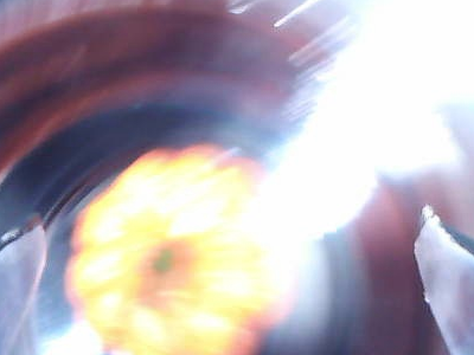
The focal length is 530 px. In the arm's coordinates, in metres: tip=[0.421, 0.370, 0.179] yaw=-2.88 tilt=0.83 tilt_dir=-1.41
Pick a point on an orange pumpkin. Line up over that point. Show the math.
Orange pumpkin: pixel (162, 276)
Where the gripper would land: (212, 270)
Error right in the picture ~ -0.017 m
Error up in the picture ~ -0.002 m
Picture right, in the arm's axes = (cos(yaw), sin(yaw)) = (cos(-2.88), sin(-2.88)) = (-0.966, -0.259)
Picture up, in the arm's axes = (-sin(yaw), cos(yaw)) = (0.259, -0.966)
Move = error right * picture right + error up * picture up = -0.017 * (-0.966, -0.259) + (-0.002) * (0.259, -0.966) = (0.016, 0.006) m
Goal = tip + move = (0.421, 0.370) + (0.016, 0.006) = (0.437, 0.376) m
Length of the move = sqrt(0.016**2 + 0.006**2) = 0.017 m
Lined up to begin with (within 0.02 m)? 0.017 < 0.02, so yes
